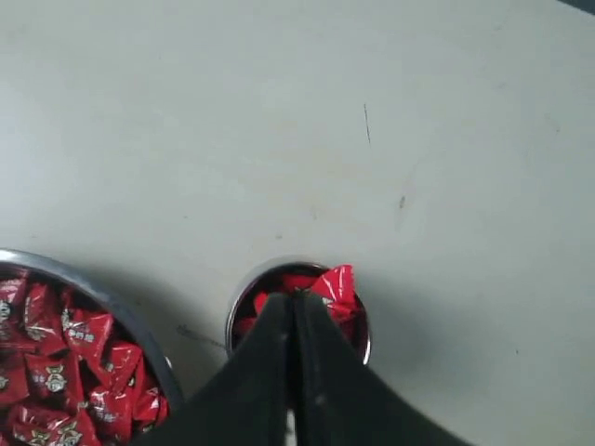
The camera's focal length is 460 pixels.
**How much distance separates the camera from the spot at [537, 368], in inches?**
11.4

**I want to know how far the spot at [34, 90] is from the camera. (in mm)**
292

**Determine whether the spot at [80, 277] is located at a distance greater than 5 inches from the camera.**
yes

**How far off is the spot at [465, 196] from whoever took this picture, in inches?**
11.9

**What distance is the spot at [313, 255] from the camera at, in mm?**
291

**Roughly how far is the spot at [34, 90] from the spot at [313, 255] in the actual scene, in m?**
0.205

